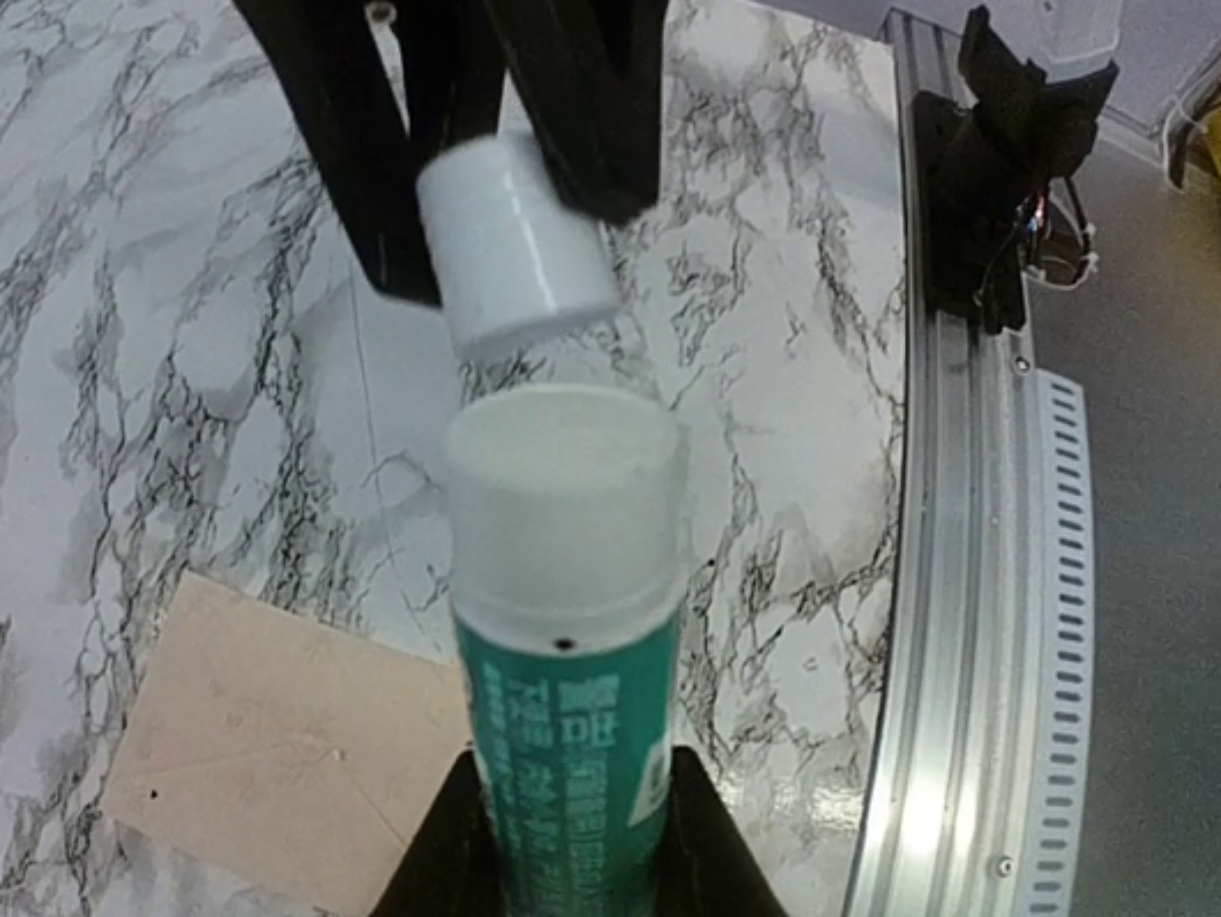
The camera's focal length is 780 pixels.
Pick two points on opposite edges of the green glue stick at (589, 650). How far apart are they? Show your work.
Actual span ≈ 1.7 cm
Opposite edges: (460, 653), (675, 649)
Apparent span = √((675 - 460)² + (653 - 649)²) = 215 px
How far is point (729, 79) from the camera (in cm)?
48.2
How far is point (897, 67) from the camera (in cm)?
52.3
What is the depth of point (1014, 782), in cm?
29.2
